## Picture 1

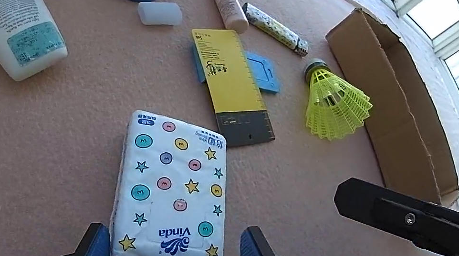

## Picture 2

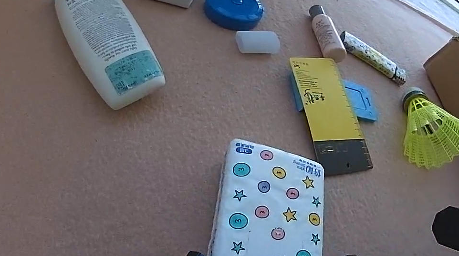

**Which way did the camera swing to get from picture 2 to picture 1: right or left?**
Right

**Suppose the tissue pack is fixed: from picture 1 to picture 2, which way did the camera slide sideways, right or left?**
Left

